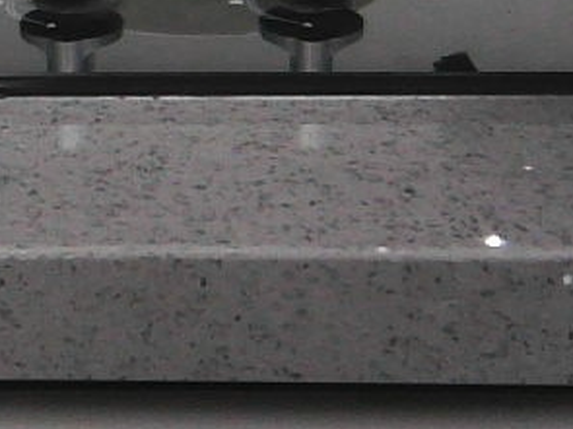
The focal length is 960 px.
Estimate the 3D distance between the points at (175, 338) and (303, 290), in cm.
3.5
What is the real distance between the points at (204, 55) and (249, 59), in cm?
4.0
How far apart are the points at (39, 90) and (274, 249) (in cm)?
11.2
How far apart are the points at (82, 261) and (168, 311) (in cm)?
2.5
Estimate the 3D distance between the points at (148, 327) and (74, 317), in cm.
1.9
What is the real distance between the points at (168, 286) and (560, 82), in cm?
15.5
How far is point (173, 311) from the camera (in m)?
0.24
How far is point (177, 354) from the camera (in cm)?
24.3
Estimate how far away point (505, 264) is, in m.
0.23
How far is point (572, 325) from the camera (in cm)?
23.7
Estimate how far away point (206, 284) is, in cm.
23.5
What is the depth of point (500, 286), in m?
0.23
